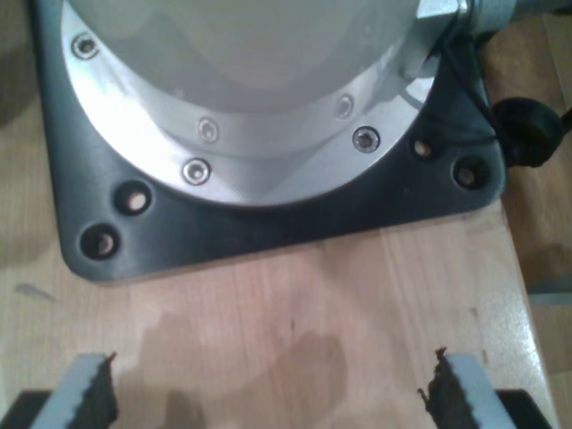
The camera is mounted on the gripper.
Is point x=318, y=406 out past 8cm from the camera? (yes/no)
yes
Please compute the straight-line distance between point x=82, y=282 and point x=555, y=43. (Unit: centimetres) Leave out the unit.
105.8
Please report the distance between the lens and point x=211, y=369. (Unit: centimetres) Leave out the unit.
17.7
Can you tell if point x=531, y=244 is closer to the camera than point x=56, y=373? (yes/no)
no
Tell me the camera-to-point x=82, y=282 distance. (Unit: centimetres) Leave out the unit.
18.1
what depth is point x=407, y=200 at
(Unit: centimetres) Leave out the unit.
18.2
